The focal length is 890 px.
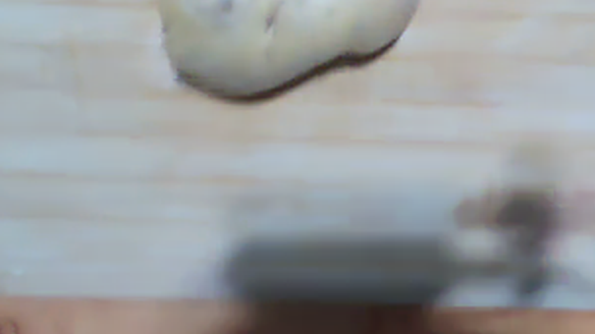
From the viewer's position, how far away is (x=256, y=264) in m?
0.410

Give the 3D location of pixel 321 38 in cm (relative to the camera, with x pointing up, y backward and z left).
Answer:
(5.0, -34.4, -0.9)

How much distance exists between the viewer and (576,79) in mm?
405

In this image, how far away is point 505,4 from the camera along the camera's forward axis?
40.0cm

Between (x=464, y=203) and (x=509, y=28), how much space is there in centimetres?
8.2

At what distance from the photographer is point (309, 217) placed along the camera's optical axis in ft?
1.338

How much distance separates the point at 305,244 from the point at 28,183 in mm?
129

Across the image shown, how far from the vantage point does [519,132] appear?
0.406 m

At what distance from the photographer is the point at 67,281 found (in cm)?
40.8

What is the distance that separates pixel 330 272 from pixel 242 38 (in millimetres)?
127

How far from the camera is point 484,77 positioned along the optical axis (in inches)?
15.87

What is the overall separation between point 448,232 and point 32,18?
0.691 feet

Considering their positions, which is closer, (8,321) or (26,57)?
(26,57)

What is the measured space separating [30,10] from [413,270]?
208 millimetres

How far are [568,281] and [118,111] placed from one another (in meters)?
0.222

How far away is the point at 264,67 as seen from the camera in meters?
0.347

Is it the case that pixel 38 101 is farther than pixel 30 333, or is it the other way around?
pixel 30 333

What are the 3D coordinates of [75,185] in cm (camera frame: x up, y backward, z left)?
(-0.8, -40.3, 10.1)

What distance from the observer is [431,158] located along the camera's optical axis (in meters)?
0.406

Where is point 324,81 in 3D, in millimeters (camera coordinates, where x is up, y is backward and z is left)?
(39, -401, -12)
